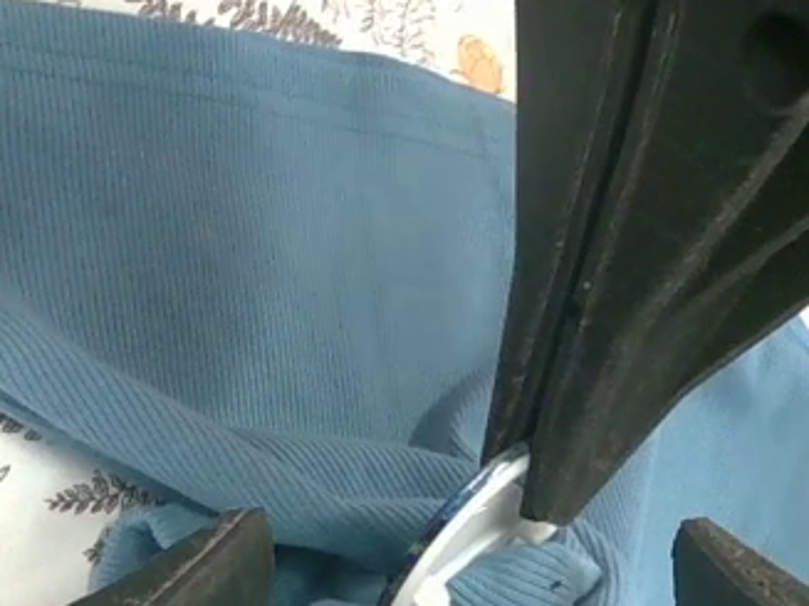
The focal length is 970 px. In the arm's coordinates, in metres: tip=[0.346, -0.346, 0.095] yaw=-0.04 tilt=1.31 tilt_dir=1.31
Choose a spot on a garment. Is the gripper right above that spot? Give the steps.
Garment: at (204, 253)
Where the gripper would land: (469, 534)
Error right in the picture ≈ -0.019 m
Error up in the picture ≈ 0.072 m
Picture right, in the arm's axes = (cos(yaw), sin(yaw)) = (cos(-0.04), sin(-0.04)) = (0.999, -0.040)
Picture up, in the arm's axes = (-sin(yaw), cos(yaw)) = (0.040, 0.999)
Move = error right · picture right + error up · picture up = -0.019 · (0.999, -0.040) + 0.072 · (0.040, 0.999) = (-0.016, 0.073) m
Goal = tip + move = (0.346, -0.346) + (-0.016, 0.073) = (0.330, -0.273) m
Distance to move = √((-0.016)² + 0.073²) = 0.075 m
Lined up (within 0.02 m)? 0.075 ≥ 0.02, so no
